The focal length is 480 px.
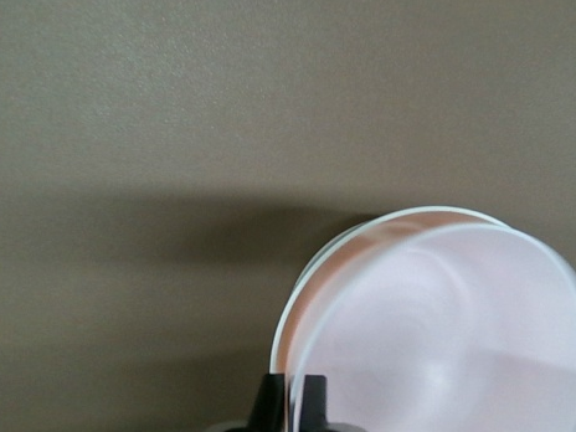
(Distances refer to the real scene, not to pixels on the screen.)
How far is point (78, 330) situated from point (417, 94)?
17.5cm

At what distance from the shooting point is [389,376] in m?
0.201

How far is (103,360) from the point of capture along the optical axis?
0.208 meters

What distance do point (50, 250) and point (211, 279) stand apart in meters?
0.064

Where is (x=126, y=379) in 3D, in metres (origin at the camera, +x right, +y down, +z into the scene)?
(-0.069, 0.070, 0.210)

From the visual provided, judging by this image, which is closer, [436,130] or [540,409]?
[540,409]

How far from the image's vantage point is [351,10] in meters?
0.199

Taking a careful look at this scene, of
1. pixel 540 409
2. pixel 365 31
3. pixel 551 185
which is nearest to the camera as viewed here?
pixel 540 409

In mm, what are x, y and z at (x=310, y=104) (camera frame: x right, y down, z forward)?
(10, -47, 203)

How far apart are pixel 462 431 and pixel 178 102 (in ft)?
0.581

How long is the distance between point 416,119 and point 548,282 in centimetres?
8.7

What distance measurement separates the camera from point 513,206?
222mm

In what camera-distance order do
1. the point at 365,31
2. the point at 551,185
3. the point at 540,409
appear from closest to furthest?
the point at 540,409 < the point at 365,31 < the point at 551,185

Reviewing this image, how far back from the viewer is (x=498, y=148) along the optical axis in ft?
0.711

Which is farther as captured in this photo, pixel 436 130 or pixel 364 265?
pixel 436 130

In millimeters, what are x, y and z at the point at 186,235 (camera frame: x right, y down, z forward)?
(-42, 8, 204)

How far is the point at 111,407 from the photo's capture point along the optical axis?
0.692 ft

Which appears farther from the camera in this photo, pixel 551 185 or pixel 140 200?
pixel 551 185

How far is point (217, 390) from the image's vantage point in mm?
216

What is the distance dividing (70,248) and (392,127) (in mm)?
143

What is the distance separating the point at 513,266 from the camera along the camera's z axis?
0.578ft

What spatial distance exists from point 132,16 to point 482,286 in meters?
0.173

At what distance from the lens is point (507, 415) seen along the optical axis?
186mm
